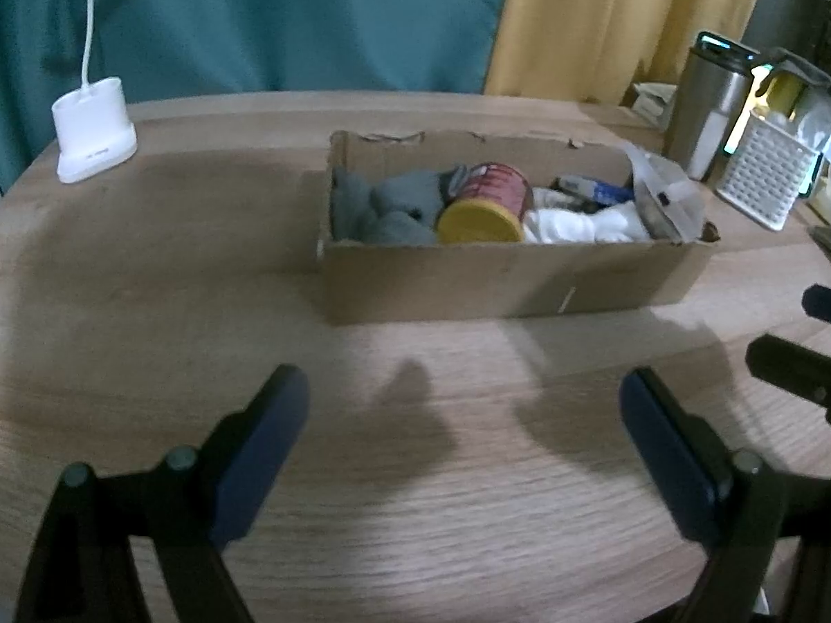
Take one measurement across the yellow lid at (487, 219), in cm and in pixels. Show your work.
Real size ≈ 5.0 cm
Endpoints: (438, 221), (517, 219)
Size in the image = √((517 - 438)² + (221 - 219)²) = 79 px
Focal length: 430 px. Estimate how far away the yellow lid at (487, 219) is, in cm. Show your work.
Distance = focal length · real size / size in the image = 430 · 5.0 / 79 = 27.2 cm
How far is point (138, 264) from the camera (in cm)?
24.9
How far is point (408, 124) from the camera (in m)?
0.466
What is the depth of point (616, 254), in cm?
23.7
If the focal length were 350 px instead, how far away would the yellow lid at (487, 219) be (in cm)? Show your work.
Distance = focal length · real size / size in the image = 350 · 5.0 / 79 = 22.2 cm
